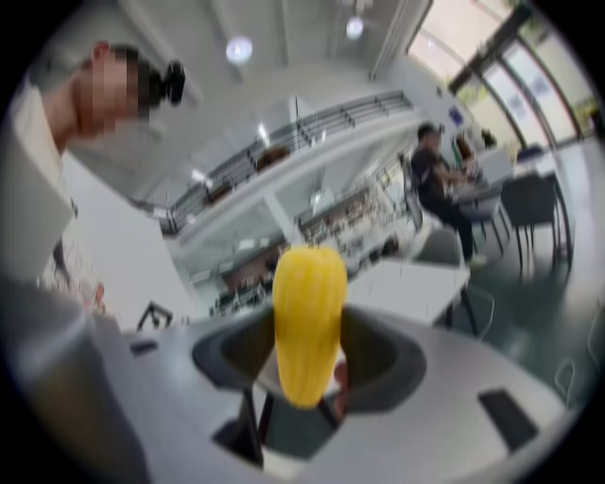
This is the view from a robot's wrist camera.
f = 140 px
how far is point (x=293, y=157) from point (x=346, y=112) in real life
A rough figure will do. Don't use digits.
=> Two hundred three centimetres.
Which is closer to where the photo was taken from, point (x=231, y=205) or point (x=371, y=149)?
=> Point (x=231, y=205).
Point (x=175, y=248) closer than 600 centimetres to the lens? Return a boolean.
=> True
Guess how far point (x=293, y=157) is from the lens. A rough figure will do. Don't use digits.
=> Two hundred sixty-five centimetres.
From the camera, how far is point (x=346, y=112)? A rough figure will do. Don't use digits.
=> Two hundred eighty-nine centimetres.
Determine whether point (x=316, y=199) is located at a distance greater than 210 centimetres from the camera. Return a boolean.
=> True
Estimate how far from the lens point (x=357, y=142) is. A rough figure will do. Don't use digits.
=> Two hundred seventy-one centimetres.
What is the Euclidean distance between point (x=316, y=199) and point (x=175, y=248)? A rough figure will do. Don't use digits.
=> Three hundred thirty-seven centimetres.
